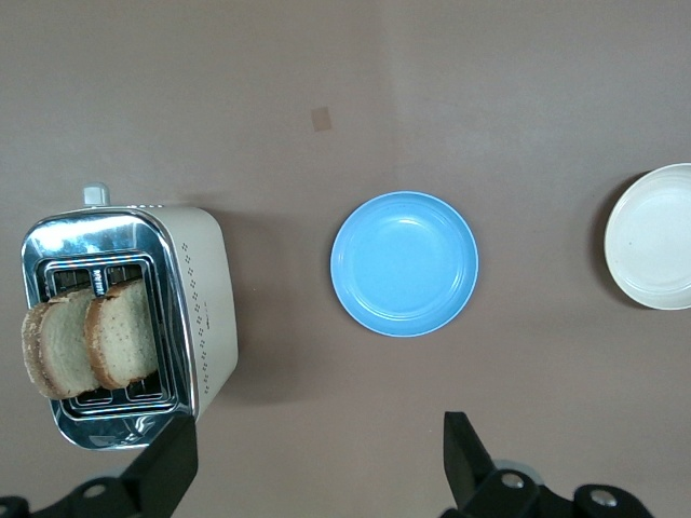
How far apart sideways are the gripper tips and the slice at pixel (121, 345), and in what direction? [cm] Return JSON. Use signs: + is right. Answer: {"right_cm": -20.8}
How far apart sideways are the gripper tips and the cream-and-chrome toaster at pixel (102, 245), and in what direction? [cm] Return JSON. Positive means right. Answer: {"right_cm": -22.7}
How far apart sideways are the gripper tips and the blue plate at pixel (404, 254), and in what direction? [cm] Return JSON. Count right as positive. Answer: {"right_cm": 8.5}
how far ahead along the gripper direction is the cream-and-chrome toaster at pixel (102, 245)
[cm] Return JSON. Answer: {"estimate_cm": 24.0}
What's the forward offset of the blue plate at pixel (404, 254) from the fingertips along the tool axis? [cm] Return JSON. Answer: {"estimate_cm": 41.4}
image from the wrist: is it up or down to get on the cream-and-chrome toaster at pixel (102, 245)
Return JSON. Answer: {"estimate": "up"}
